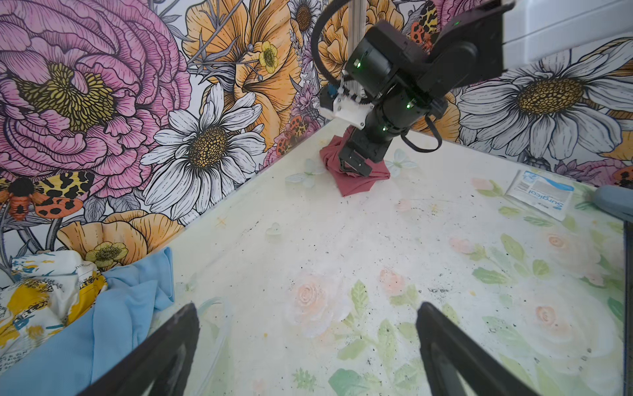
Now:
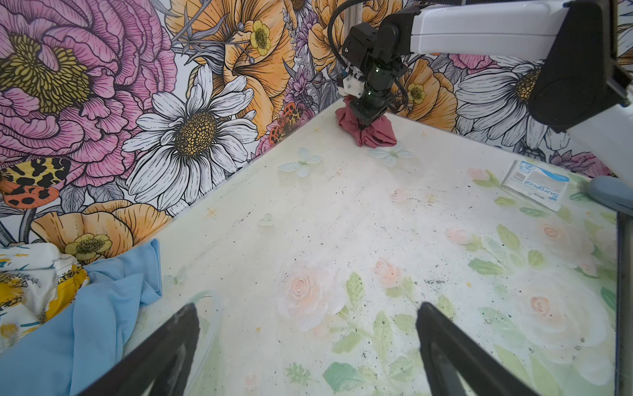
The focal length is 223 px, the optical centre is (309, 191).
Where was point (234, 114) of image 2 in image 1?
[243, 128]
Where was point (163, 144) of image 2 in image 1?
[178, 157]
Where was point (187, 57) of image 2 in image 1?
[201, 77]
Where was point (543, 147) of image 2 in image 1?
[547, 156]
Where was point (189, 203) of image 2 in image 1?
[200, 213]
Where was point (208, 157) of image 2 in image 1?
[219, 169]
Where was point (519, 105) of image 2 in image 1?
[521, 116]
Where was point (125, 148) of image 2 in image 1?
[143, 161]
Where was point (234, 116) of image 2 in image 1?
[244, 130]
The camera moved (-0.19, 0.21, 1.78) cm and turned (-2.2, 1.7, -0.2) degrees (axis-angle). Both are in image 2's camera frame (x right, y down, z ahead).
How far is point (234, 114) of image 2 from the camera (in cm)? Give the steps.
In image 1: (243, 128)
Lens distortion: small
Corrected for the turn = (243, 128) rotated by (2.2, -1.7, 0.2) degrees = (235, 118)
Parallax in y = 118 - 114 = 4 px, too small to triangulate
Depth: about 54.5 cm
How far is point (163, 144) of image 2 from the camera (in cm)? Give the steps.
In image 1: (178, 157)
Lens distortion: small
Corrected for the turn = (178, 157) rotated by (2.2, -1.7, 0.2) degrees = (168, 147)
Parallax in x = 168 - 163 = 5 px, too small to triangulate
Depth: about 45.5 cm
